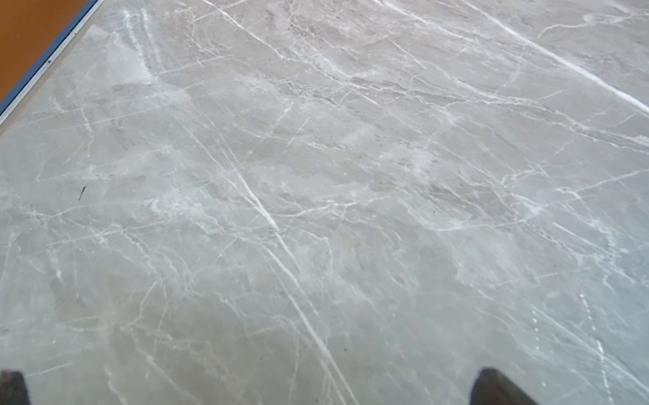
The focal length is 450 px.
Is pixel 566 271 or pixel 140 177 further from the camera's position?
pixel 140 177

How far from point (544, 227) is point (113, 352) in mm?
193

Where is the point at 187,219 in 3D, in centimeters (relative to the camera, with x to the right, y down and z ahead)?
(-7.0, 0.8, 22.4)

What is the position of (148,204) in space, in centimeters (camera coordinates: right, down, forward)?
(-9.3, 0.1, 22.9)

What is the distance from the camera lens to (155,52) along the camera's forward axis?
304 mm

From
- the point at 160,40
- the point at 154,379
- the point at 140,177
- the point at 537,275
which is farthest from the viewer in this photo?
the point at 160,40

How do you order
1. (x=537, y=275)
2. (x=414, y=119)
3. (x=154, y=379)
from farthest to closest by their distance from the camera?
(x=414, y=119)
(x=537, y=275)
(x=154, y=379)

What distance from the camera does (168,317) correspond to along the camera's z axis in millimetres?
195

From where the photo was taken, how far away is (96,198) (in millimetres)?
231

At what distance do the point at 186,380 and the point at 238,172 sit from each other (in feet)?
0.326

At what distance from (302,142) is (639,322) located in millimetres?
156

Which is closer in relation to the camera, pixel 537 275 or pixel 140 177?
pixel 537 275

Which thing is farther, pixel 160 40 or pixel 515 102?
pixel 160 40

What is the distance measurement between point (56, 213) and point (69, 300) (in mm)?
51

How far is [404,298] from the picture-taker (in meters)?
0.202

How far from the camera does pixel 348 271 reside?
0.683 feet

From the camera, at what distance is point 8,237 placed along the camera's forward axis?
0.217m

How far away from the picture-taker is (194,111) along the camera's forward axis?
26.8cm

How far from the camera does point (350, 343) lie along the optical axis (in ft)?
0.628

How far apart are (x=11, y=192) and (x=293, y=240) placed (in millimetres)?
163

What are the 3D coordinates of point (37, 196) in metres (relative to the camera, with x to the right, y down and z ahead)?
(-0.159, -0.003, 0.232)

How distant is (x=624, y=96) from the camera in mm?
269

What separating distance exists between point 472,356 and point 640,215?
102 millimetres
